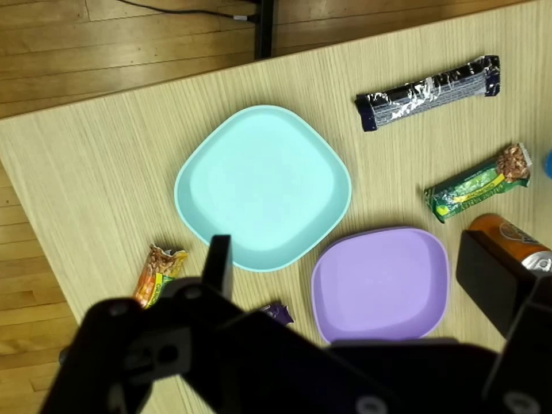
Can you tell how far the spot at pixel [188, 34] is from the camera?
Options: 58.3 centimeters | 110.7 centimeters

110.7 centimeters

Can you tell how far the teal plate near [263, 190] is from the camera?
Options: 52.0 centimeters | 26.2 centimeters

52.0 centimeters

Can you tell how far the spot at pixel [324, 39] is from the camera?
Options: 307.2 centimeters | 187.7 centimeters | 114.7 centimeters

114.7 centimeters

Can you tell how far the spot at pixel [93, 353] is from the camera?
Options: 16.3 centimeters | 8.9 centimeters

8.9 centimeters

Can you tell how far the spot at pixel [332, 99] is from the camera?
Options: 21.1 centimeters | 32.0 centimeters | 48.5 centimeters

48.5 centimeters

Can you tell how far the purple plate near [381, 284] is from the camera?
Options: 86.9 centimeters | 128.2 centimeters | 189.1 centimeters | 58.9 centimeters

58.9 centimeters

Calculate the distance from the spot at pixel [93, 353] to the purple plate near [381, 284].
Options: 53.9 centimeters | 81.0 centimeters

53.9 centimeters

